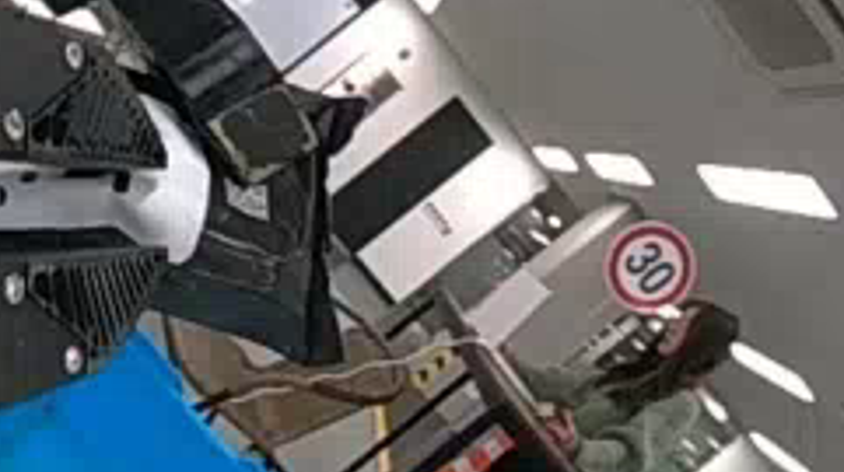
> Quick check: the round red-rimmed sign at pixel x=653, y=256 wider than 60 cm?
no
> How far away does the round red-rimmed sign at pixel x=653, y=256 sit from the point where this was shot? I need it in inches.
about 151.8 in
